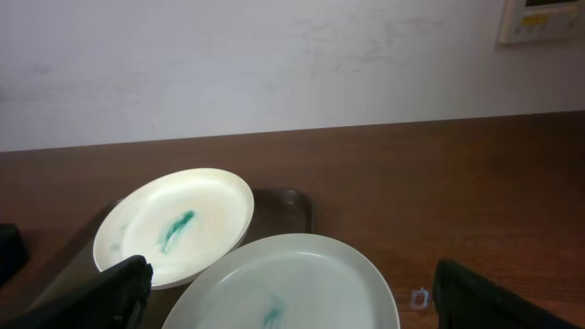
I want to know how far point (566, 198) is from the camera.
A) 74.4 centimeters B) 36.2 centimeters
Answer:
B)
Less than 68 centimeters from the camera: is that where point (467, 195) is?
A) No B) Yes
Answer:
B)
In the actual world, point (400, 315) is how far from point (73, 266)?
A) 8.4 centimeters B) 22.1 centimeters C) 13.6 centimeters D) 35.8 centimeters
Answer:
D)
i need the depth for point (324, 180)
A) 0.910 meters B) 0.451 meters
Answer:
B)
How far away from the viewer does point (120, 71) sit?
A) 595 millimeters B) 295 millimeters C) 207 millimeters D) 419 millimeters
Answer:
A)
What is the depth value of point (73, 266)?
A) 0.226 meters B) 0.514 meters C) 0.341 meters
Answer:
C)
